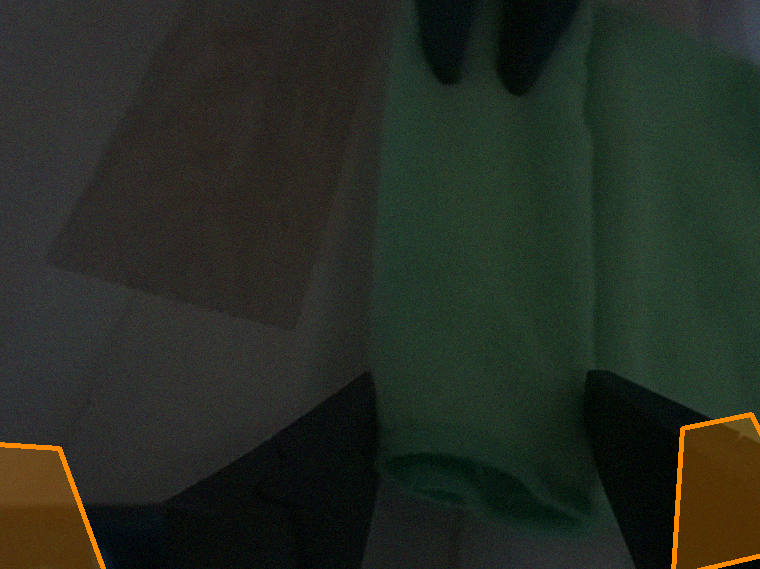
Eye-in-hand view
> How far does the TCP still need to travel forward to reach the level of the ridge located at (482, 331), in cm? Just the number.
1.0
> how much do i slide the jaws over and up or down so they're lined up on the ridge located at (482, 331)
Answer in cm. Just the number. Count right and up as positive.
[0.1, 0.8]
